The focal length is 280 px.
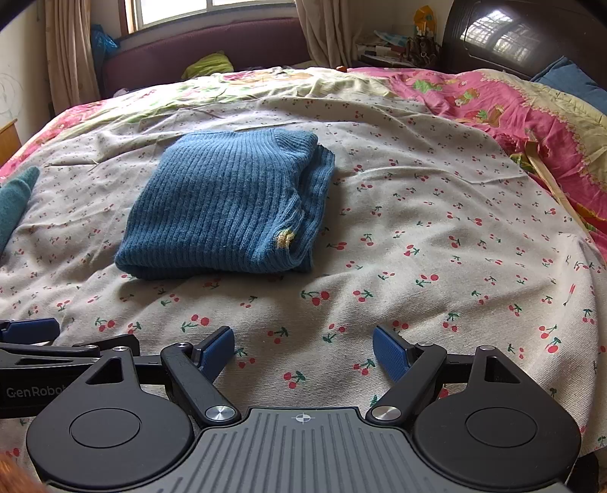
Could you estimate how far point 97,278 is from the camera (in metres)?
0.209

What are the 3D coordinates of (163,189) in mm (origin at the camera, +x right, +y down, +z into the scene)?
(-122, -62, 218)

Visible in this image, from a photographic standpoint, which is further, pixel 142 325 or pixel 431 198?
pixel 431 198

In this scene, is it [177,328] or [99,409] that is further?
[177,328]

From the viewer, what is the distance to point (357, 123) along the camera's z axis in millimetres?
417

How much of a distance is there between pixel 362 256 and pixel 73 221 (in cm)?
35.1

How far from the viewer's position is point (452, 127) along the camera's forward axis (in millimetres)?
395

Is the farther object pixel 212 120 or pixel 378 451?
pixel 212 120

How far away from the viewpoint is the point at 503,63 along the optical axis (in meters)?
0.640

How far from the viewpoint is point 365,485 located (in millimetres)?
37

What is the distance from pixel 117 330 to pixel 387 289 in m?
0.188

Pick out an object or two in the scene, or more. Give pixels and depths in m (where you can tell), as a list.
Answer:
- cherry-print bedsheet (436, 246): 0.207 m
- dark headboard (511, 38)
- pink floral quilt (531, 124)
- maroon sofa (204, 49): 1.503 m
- blue ribbed knit sweater (227, 212): 0.207 m
- teal knit garment (14, 200)

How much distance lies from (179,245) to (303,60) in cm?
203.5

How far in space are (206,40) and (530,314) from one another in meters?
2.248

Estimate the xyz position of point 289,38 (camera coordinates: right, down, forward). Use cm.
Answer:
(-10.4, -156.9, 153.3)

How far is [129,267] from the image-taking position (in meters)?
0.201

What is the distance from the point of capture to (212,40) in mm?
1471

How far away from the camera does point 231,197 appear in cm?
21.6
